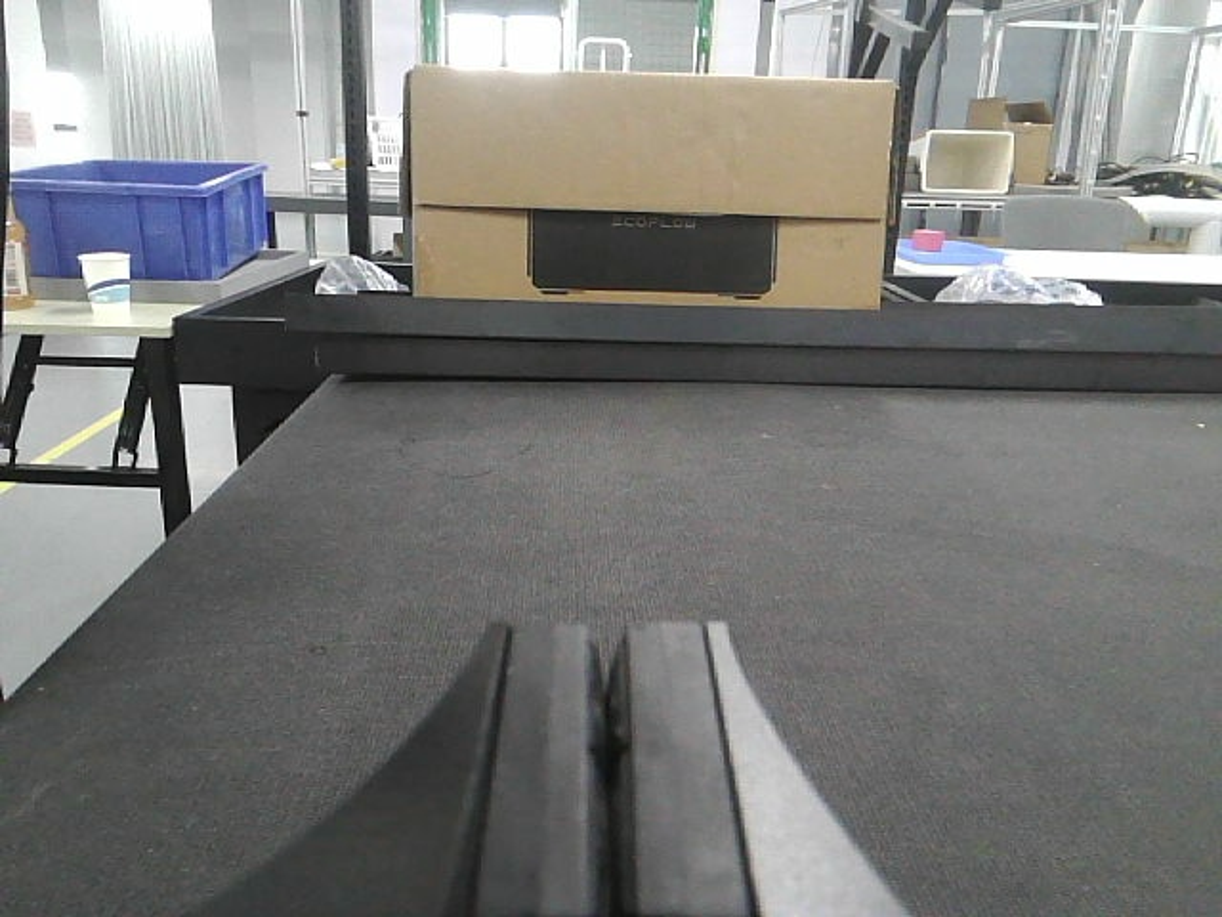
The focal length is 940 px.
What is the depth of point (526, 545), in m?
0.549
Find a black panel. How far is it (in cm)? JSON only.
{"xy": [650, 255], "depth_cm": 87.9}
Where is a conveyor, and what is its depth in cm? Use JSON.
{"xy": [764, 497], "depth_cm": 63.0}
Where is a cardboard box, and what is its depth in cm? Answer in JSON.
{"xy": [650, 134], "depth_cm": 86.1}
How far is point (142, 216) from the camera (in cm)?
126.4
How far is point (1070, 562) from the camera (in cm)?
54.7
